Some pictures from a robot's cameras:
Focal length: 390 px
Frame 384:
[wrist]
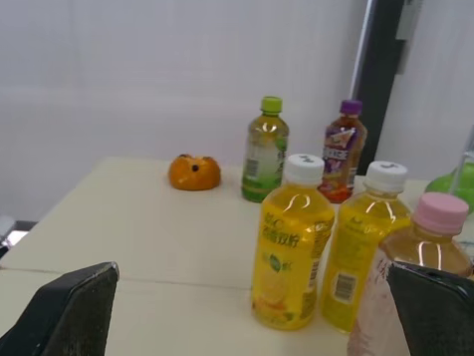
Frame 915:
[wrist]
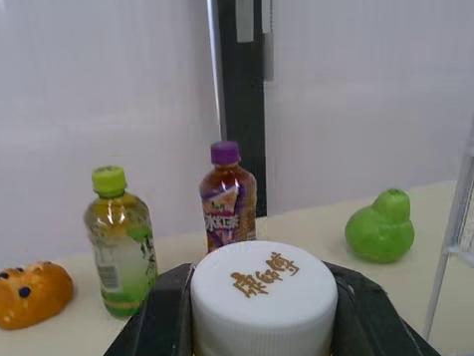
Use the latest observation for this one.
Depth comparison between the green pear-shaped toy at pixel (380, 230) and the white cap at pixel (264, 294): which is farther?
The green pear-shaped toy.
